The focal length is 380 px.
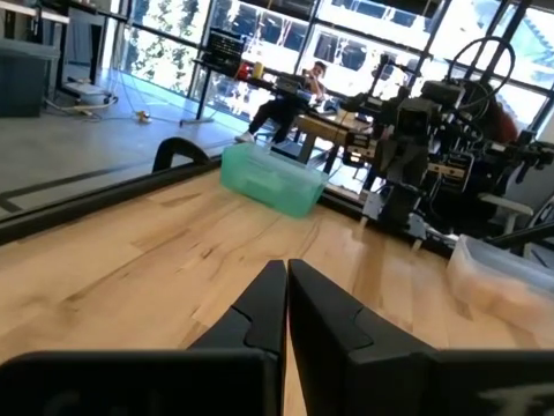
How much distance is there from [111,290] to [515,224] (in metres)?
2.164

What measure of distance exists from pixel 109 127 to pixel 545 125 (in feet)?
14.100

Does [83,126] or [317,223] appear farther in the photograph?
[83,126]

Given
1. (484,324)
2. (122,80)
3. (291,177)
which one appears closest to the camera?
(484,324)

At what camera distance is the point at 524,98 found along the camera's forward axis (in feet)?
12.817

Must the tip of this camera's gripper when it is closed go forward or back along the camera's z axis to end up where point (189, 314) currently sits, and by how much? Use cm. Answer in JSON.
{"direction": "forward", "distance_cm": 23.3}

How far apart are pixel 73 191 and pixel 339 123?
1.666 meters

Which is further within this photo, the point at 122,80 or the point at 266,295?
the point at 122,80

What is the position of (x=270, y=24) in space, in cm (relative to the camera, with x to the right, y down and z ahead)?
(-7.7, -199.4, 408.6)

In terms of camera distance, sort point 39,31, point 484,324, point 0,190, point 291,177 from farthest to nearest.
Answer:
point 39,31, point 0,190, point 291,177, point 484,324

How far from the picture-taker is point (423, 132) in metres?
0.562

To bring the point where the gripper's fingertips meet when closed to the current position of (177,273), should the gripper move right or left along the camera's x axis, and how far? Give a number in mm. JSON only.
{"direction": "left", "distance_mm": 110}

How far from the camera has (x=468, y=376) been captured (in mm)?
36

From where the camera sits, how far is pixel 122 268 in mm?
367

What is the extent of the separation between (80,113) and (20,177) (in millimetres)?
1696

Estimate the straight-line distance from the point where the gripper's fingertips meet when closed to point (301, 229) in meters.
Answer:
0.513

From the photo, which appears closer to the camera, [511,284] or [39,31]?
[511,284]

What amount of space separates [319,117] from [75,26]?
2.861 meters

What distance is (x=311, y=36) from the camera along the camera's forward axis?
4056 millimetres

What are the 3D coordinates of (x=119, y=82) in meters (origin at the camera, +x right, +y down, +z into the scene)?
(-1.920, -1.523, 4.418)

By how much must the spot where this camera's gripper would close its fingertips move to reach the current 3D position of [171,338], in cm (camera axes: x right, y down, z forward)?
(-9.2, 9.0, 19.9)

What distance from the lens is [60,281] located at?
321mm

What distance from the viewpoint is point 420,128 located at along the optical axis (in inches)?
22.09

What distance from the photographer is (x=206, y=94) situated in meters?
4.554

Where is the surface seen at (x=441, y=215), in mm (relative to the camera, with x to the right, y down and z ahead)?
(896, 42, 2112)

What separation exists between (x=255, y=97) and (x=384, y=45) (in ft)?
4.943

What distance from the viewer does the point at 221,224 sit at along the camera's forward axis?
21.03 inches
